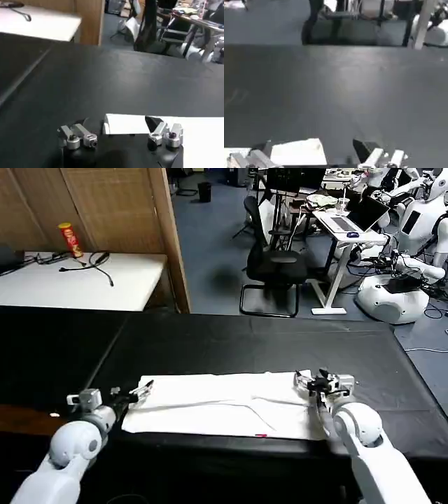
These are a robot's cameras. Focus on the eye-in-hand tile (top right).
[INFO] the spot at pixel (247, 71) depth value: 0.381 m
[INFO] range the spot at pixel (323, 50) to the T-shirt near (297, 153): 0.288 m
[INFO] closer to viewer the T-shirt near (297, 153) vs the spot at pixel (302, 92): the T-shirt near (297, 153)
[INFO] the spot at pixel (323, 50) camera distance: 0.473 m
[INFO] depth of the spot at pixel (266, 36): 2.894 m
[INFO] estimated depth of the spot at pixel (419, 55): 0.468 m
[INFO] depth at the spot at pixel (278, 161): 0.215 m
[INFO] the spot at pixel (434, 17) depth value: 1.751 m
